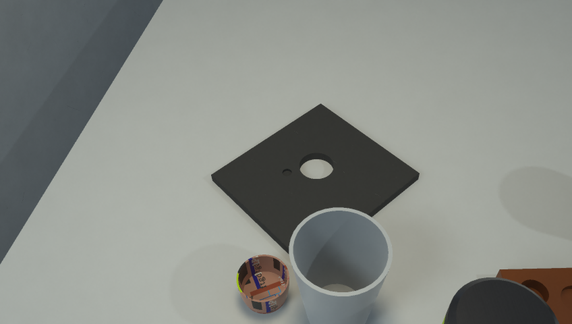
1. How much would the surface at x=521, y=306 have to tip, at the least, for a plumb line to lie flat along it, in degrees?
90
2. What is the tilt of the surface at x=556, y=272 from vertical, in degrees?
90
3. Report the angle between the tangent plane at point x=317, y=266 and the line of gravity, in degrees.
7
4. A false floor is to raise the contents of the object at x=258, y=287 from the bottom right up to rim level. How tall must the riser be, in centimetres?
2.3
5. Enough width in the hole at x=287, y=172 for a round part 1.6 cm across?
No
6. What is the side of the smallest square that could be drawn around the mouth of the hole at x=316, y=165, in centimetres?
3.6
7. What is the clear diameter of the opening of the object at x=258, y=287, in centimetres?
4.2
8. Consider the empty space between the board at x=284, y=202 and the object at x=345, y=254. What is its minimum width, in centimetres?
1.9
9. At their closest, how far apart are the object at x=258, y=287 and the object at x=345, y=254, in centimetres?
1.3
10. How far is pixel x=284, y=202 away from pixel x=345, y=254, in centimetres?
10.5
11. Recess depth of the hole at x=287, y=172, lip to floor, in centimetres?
0.3
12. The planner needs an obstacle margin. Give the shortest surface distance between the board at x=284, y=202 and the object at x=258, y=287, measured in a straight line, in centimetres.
2.0
